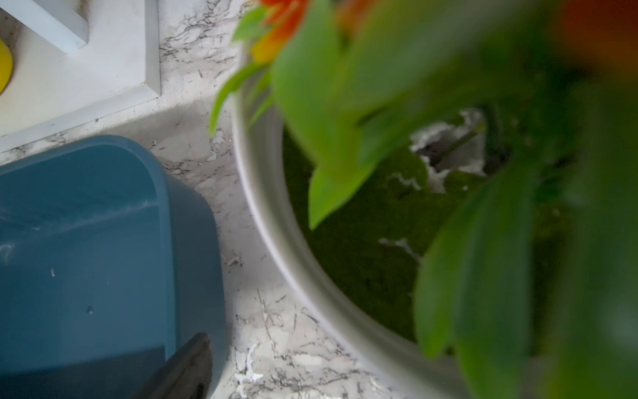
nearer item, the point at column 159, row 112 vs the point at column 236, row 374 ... the point at column 236, row 374
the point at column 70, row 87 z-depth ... 0.22m
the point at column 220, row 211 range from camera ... 0.19m
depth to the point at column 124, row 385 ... 0.16m
